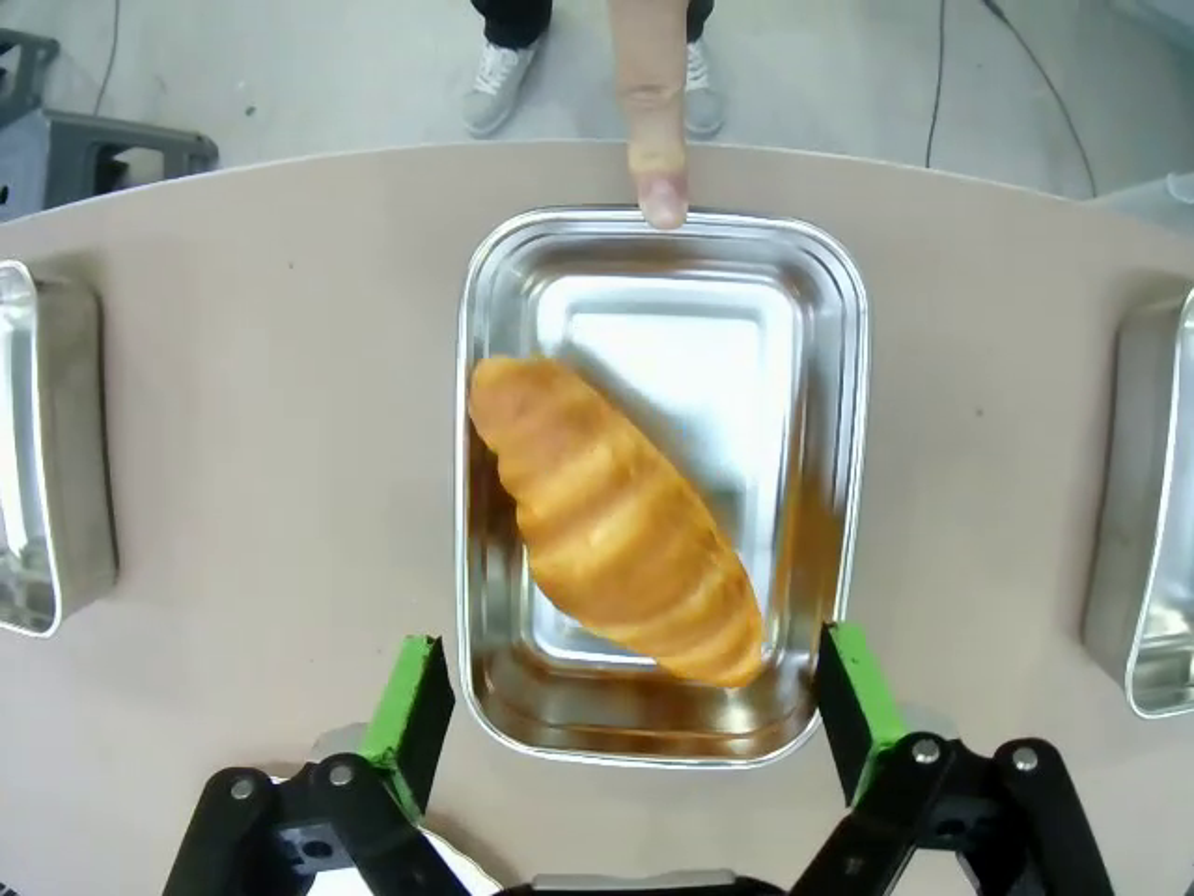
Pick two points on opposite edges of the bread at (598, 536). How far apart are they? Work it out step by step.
Actual size ≈ 5.6 cm
Opposite edges: (543, 589), (674, 466)
Size in the image = √((674 − 543)² + (589 − 466)²) = 180 px
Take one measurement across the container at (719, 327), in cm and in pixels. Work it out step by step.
Actual size ≈ 12.8 cm
Opposite edges: (456, 479), (857, 497)
Size in the image = √((857 − 456)² + (497 − 479)²) = 401 px
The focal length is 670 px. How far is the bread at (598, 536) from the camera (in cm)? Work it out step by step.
Distance = focal length × actual size / size in the image = 670 × 5.6 / 180 = 20.8 cm
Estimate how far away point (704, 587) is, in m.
0.204
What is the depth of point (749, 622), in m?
0.217
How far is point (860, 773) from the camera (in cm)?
9.6
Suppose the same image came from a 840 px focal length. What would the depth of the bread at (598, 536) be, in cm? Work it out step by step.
Distance = focal length × actual size / size in the image = 840 × 5.6 / 180 = 26.1 cm
